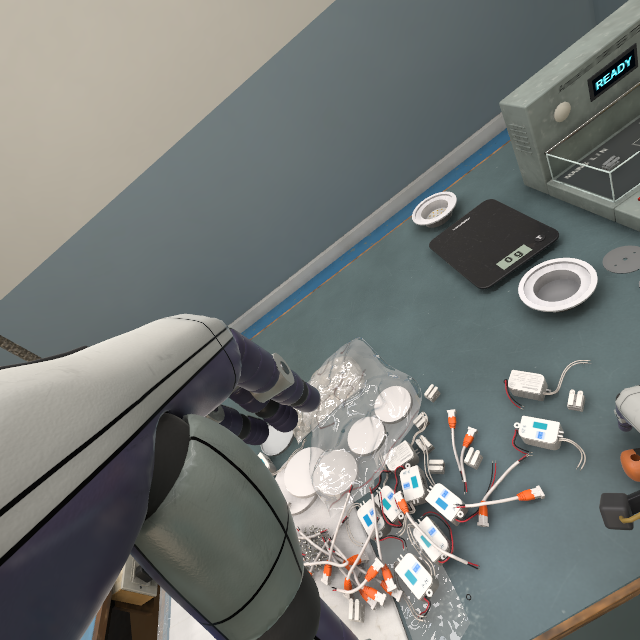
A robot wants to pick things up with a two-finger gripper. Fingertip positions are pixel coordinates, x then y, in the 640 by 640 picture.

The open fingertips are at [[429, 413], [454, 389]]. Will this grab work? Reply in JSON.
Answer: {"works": false, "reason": "misses"}

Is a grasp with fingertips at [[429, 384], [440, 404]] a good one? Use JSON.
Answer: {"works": true}

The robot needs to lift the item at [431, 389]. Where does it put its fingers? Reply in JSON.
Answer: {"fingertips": [[424, 404], [440, 384]]}

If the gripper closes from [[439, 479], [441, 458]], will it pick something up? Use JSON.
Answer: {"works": true}

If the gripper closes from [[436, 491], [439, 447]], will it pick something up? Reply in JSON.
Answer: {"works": false, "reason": "blocked"}

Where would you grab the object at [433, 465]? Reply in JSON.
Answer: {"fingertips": [[437, 455], [438, 481]]}

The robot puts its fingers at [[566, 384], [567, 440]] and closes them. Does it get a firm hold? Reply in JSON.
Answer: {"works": false, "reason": "misses"}

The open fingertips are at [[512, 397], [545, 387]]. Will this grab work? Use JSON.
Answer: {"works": false, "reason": "too_narrow"}

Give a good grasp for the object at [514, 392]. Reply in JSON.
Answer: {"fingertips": [[526, 405], [528, 369]]}

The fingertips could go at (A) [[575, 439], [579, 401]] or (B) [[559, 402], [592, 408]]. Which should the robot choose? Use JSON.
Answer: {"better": "B", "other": "finger_hits_object"}

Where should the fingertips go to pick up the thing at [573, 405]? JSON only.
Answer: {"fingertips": [[554, 396], [601, 408]]}

